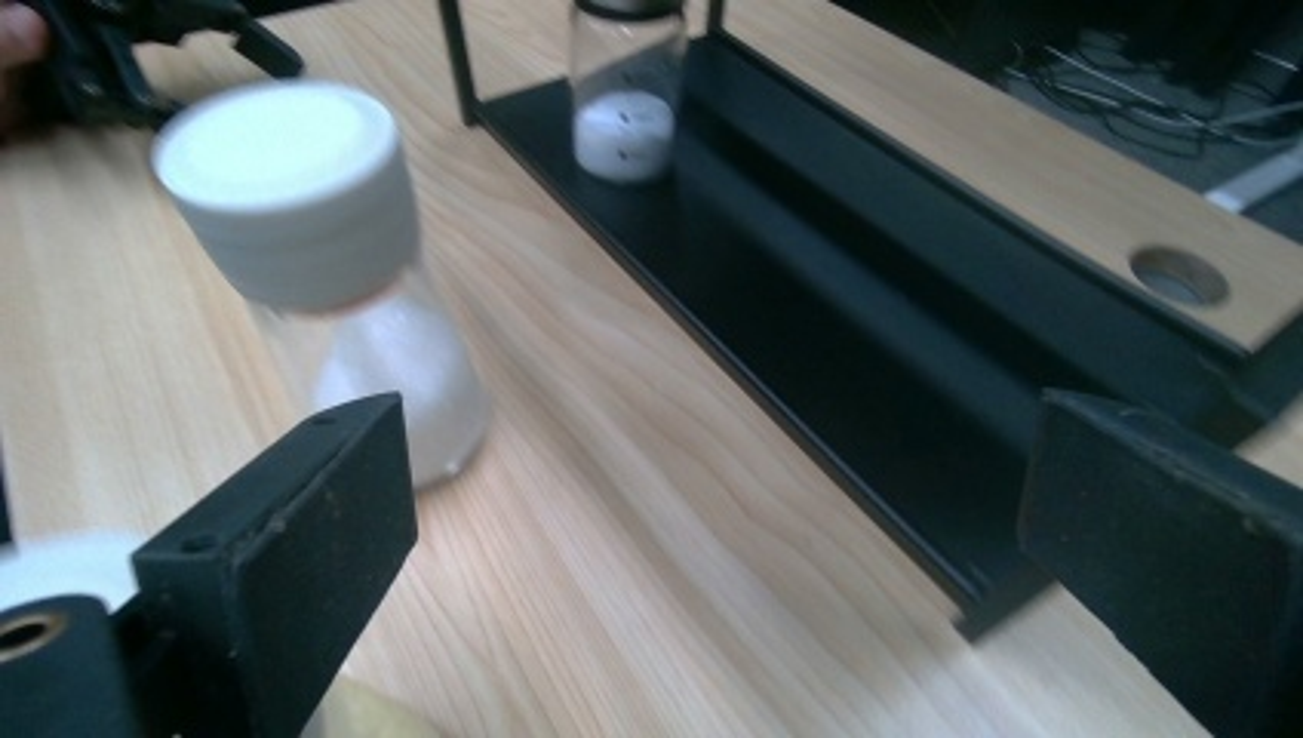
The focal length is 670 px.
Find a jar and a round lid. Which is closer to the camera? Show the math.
Jar: at (625, 32), depth ≈ 30.8 cm
Round lid: at (278, 158), depth ≈ 15.9 cm
Compare the depths: 15.9 < 30.8
Closer: round lid
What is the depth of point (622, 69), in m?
0.322
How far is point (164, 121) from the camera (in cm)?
35.1
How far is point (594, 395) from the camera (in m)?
0.291
